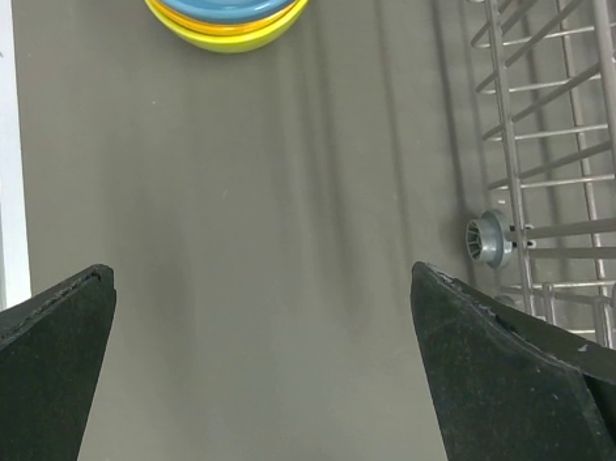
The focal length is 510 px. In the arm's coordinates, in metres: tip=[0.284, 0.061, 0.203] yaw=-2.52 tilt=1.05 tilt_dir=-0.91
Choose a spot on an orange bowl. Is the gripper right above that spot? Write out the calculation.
Orange bowl: pixel (204, 28)
Spot straight below the gripper: (285, 290)
Offset right in the image ~ -0.037 m
Offset up in the image ~ 0.139 m
Image right, in the arm's axes = (cos(yaw), sin(yaw)) = (cos(-2.52), sin(-2.52)) = (-0.813, -0.582)
Image up, in the arm's axes = (-sin(yaw), cos(yaw)) = (0.582, -0.813)
Move = offset right * image right + offset up * image up = -0.037 * (-0.813, -0.582) + 0.139 * (0.582, -0.813) = (0.111, -0.091) m
Goal = tip + move = (0.284, 0.061) + (0.111, -0.091) = (0.395, -0.030) m
Distance to move = sqrt(0.111**2 + (-0.091)**2) = 0.144 m
Lined up (within 0.02 m)? 0.144 >= 0.02, so no
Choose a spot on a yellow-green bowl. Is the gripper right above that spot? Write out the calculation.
Yellow-green bowl: pixel (251, 41)
Spot straight below the gripper: (285, 290)
Offset right in the image ~ -0.014 m
Offset up in the image ~ 0.138 m
Image right, in the arm's axes = (cos(yaw), sin(yaw)) = (cos(-2.52), sin(-2.52)) = (-0.813, -0.582)
Image up, in the arm's axes = (-sin(yaw), cos(yaw)) = (0.582, -0.813)
Move = offset right * image right + offset up * image up = -0.014 * (-0.813, -0.582) + 0.138 * (0.582, -0.813) = (0.092, -0.104) m
Goal = tip + move = (0.284, 0.061) + (0.092, -0.104) = (0.376, -0.043) m
Distance to move = sqrt(0.092**2 + (-0.104)**2) = 0.139 m
Lined up (within 0.02 m)? 0.139 >= 0.02, so no
